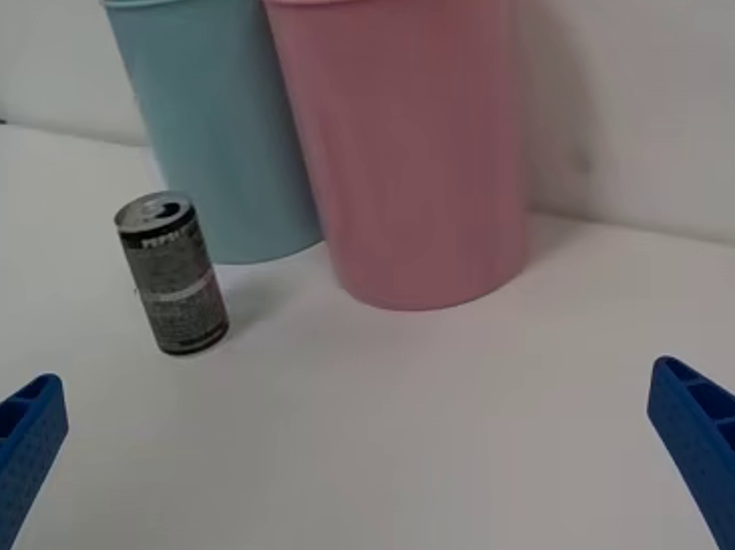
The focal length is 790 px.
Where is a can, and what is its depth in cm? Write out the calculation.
Pixel: (171, 276)
Edge pixels: (147, 195), (199, 351)
Size in pixels = sqrt((199 - 147)**2 + (351 - 195)**2) = 164 px
True size ~ 11.2 cm
Depth = focal length * true size / size in pixels = 790 * 11.2 / 164 = 54.0 cm
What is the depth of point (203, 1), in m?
0.543
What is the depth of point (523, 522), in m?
0.369
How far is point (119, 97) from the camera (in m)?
0.922
